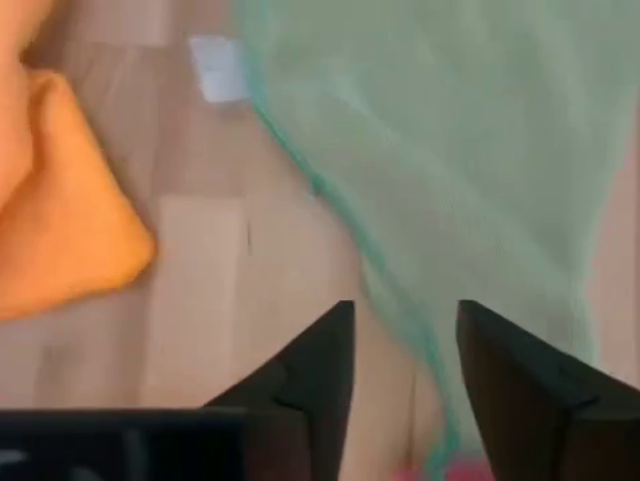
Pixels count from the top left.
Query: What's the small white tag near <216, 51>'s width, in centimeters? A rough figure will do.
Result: 2
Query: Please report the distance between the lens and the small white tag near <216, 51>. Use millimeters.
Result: 228
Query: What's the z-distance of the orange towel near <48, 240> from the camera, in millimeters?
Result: 205
